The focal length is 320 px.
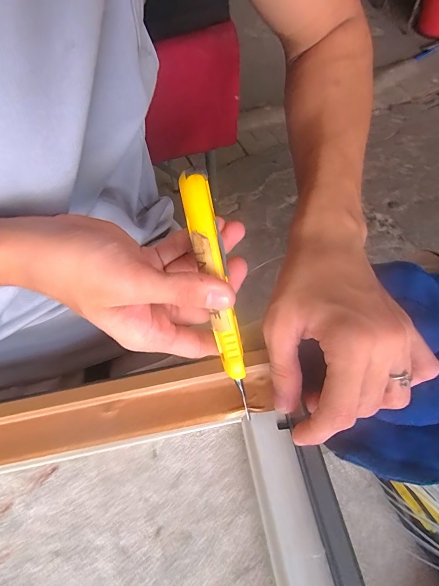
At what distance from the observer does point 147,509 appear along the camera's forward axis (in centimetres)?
21.3

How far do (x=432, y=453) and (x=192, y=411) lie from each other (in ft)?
0.494

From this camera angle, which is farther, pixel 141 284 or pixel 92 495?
pixel 92 495

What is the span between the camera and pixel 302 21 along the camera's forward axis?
0.235 metres

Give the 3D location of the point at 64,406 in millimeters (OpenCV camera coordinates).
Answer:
(-108, 79, 223)

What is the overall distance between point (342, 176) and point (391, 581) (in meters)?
0.254

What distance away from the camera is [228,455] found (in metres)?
0.225

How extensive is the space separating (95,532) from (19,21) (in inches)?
10.99

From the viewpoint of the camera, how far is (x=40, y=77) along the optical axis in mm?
150

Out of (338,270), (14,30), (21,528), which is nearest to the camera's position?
(14,30)

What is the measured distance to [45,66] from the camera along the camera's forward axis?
0.489ft

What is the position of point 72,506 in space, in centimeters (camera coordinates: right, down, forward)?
(-9.9, 14.4, 21.6)

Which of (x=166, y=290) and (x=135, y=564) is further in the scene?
(x=135, y=564)

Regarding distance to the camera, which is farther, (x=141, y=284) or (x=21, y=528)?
(x=21, y=528)

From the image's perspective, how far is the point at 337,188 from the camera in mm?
217

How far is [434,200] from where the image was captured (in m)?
1.358

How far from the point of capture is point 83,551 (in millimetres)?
203

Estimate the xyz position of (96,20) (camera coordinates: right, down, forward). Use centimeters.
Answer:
(-5.8, -12.9, 15.2)

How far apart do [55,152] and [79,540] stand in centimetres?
23.8

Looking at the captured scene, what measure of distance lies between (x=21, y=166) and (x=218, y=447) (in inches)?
8.47

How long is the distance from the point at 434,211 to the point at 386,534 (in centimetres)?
148.5

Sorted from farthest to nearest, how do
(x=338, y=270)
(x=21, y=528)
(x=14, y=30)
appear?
(x=21, y=528)
(x=338, y=270)
(x=14, y=30)

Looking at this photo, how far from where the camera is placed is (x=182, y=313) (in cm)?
20.8
